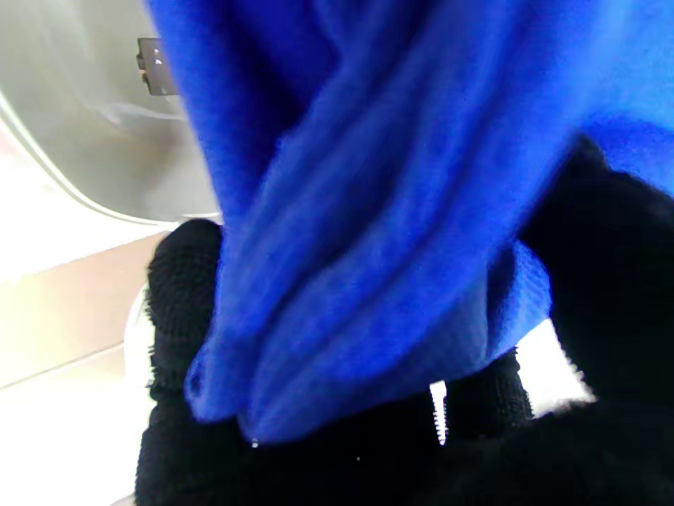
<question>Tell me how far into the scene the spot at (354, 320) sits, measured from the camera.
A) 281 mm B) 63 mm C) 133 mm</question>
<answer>B</answer>
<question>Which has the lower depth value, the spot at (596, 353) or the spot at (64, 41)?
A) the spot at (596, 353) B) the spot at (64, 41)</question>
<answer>A</answer>
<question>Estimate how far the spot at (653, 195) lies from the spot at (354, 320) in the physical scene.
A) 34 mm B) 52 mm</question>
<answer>B</answer>
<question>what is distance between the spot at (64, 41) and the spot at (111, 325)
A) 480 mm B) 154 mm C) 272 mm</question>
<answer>B</answer>
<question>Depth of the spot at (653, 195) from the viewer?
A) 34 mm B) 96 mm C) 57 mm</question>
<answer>C</answer>
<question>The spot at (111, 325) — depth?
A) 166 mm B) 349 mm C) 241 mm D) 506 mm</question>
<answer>C</answer>
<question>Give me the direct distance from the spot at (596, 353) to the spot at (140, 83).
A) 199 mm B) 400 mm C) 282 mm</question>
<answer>A</answer>
